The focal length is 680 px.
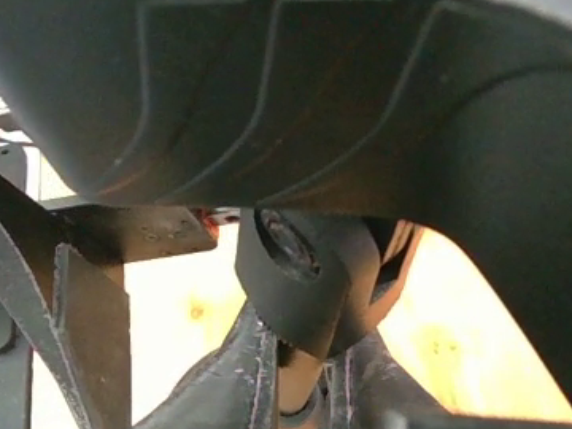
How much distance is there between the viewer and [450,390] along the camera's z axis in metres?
0.428

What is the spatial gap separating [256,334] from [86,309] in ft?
0.413

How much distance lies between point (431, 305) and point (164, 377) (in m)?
0.187

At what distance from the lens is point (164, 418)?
0.083 meters

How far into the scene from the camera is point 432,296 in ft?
1.543

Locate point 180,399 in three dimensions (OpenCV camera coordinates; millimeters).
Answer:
(-14, 25, 91)

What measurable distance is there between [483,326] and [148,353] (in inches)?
8.98

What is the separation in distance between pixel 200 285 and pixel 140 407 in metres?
0.097

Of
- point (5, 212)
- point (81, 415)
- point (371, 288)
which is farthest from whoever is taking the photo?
point (81, 415)

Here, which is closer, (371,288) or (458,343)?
(371,288)

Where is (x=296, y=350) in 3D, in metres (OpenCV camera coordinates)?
(0.002, 0.023, 0.114)

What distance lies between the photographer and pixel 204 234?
248 millimetres

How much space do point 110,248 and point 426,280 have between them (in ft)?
0.940

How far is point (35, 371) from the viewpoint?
1.523 feet

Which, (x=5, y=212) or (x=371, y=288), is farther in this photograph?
(x=5, y=212)

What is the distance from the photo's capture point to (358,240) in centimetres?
9.6

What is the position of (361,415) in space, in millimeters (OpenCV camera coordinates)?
(9, 25, 82)

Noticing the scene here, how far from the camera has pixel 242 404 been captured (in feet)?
0.285

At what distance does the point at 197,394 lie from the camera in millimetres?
91

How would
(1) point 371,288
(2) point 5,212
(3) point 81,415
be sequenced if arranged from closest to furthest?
(1) point 371,288 → (2) point 5,212 → (3) point 81,415

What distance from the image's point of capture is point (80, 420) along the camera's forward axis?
0.714 feet

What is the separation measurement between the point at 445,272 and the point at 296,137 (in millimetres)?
434
